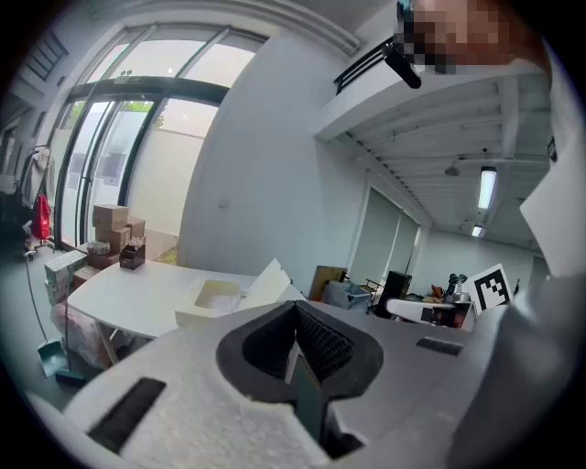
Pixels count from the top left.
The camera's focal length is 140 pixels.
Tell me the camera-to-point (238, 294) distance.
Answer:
It's about 68 centimeters away.
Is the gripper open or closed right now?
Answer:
It looks nearly closed.
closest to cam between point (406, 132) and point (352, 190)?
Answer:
Point (406, 132) is closest.
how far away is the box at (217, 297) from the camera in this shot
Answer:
Somewhere near 61 centimeters.
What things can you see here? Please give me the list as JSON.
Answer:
["gripper jaws", "white table", "open pale box", "cardboard boxes", "glass doors", "black-and-white square marker", "ceiling light", "dustpan", "white wall"]
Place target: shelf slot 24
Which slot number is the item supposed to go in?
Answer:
It should go in slot 24.
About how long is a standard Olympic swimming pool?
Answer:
An Olympic swimming pool is 50 metres long.
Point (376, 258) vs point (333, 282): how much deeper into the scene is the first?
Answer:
About 90 centimeters.
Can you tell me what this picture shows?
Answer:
A fisheye view past a gripper's dark jaws shows a bright white room with a white table, stacked cardboard boxes near tall glass doors, and a cluttered work area in the background.
